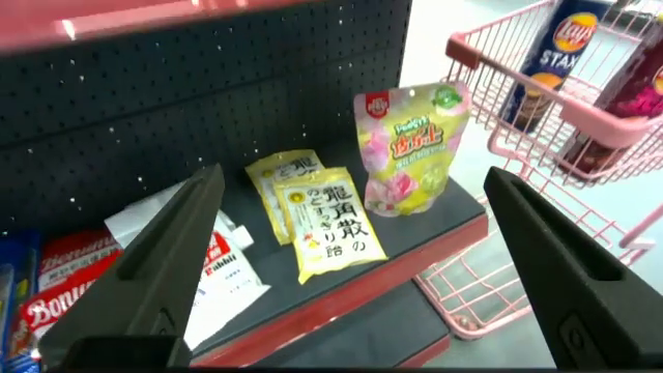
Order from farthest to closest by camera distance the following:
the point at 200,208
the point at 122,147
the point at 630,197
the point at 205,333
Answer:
the point at 630,197 → the point at 122,147 → the point at 205,333 → the point at 200,208

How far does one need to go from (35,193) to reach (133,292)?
0.56 m

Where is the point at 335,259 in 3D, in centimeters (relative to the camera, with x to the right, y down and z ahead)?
(0.8, 9.5, 48.9)

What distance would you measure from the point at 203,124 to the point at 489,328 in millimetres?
799

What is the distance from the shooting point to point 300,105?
611 mm

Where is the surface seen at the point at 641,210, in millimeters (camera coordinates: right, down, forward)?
(1252, 68, 1351)

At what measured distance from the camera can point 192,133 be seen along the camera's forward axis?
546mm

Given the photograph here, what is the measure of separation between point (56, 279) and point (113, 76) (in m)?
0.29

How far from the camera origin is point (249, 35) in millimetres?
493

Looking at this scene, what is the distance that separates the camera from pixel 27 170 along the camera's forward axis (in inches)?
18.29

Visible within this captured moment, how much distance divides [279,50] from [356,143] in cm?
24.4

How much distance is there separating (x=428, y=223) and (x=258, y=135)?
13.08 inches

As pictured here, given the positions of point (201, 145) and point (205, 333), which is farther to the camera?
point (201, 145)

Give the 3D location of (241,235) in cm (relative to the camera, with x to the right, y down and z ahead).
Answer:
(-13.0, 6.2, 50.2)

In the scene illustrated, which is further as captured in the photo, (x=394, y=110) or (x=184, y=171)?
(x=184, y=171)

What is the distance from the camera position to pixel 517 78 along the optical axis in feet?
1.54

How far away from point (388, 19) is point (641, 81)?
1.201 feet

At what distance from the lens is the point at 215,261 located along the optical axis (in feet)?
1.51

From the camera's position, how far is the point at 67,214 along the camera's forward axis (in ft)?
1.74

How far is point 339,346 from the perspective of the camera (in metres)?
0.81

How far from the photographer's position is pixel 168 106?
0.50 meters

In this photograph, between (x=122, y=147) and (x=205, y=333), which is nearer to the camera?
(x=205, y=333)

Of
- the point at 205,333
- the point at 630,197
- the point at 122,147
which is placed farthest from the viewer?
the point at 630,197
